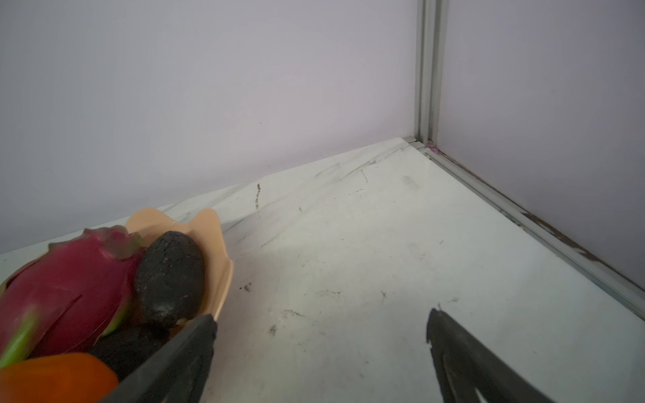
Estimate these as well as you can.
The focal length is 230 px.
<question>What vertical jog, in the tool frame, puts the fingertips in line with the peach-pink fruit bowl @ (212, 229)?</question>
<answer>4.2 centimetres down</answer>
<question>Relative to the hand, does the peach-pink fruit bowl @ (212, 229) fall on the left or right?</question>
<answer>Left</answer>
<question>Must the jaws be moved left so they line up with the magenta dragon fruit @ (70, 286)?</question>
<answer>Yes</answer>
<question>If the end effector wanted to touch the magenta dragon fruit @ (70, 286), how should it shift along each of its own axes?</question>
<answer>19.0 centimetres left, 4.5 centimetres down, 6.1 centimetres forward</answer>
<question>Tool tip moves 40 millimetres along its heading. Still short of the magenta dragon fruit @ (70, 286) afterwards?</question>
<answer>Yes</answer>
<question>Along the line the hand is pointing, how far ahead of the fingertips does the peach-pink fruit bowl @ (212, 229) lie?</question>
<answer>~12.9 centimetres</answer>
